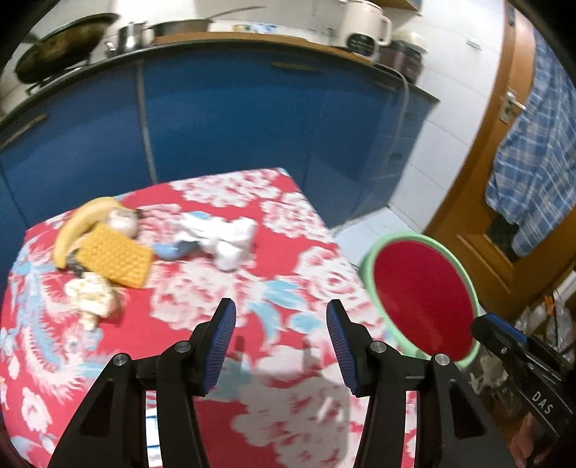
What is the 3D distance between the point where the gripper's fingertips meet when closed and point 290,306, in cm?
9.4

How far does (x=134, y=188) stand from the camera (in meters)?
0.426

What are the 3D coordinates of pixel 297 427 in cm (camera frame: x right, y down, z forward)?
(1.2, 15.1, 14.1)

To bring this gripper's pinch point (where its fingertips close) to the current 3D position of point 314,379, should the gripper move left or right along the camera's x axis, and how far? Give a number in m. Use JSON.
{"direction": "right", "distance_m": 0.028}

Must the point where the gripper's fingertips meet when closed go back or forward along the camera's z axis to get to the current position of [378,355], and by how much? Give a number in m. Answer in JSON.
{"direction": "back", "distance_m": 0.061}

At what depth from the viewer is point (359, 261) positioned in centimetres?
100.2

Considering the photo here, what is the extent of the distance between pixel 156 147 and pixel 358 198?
0.904m

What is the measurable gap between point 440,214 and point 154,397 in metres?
1.311

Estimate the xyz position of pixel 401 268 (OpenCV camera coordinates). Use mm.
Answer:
(231, 44, 389)

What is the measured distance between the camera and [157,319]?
187 millimetres

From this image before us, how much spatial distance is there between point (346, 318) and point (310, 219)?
0.229 metres

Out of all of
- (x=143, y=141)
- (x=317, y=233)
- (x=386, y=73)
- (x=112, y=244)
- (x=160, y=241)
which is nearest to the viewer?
(x=112, y=244)

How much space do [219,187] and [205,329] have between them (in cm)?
29.6

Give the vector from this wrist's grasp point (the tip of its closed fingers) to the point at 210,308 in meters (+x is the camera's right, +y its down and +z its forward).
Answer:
(-0.072, 0.027, 0.076)

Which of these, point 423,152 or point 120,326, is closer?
point 120,326

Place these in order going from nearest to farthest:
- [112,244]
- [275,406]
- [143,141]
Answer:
[275,406] → [112,244] → [143,141]

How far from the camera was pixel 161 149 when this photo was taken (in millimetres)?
406

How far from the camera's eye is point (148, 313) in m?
0.190

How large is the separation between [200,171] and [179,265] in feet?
1.162

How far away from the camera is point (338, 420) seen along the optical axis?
146mm

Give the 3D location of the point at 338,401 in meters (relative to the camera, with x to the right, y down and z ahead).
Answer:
(0.050, 0.138, 0.159)

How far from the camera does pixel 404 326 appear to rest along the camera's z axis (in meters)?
0.451

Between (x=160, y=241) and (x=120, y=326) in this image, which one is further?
(x=160, y=241)

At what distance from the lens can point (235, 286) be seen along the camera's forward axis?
227 millimetres

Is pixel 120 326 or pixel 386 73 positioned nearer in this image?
pixel 120 326

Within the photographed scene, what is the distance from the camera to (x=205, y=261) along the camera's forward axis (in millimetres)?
243

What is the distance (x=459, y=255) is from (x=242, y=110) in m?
1.223
